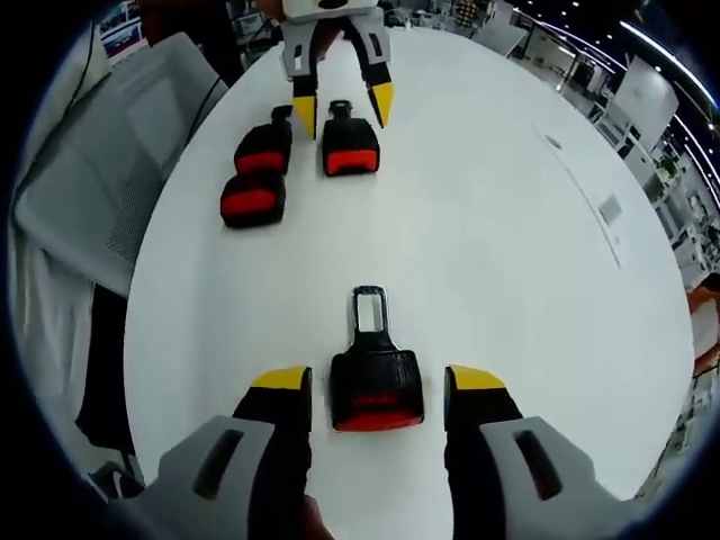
Of the pair the spot at pixel [345, 261] and the spot at pixel [209, 143], the one farther out is the spot at pixel [209, 143].
From the look of it, the spot at pixel [349, 255] is 17.9 centimeters from the camera.
Along the camera's viewing axis, the spot at pixel [482, 113] is 33.3 centimeters out.
Measured from the camera, the spot at pixel [297, 294] is 16.3 centimeters away.
The distance between the lens and the spot at pixel [371, 354] is 12.8 centimeters.
From the lens, the spot at pixel [429, 399] is about 13.6 centimeters away.
